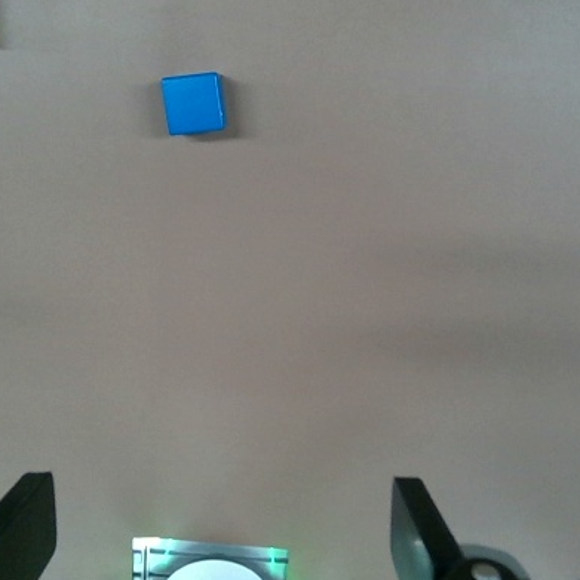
- Can you tell whether the blue block at 196,94 is broader than 10 cm? Return JSON.
- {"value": false}
